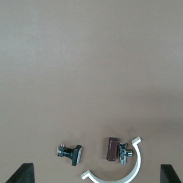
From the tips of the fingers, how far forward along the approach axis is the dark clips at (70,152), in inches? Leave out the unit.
16.4
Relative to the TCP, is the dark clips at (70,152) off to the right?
nope
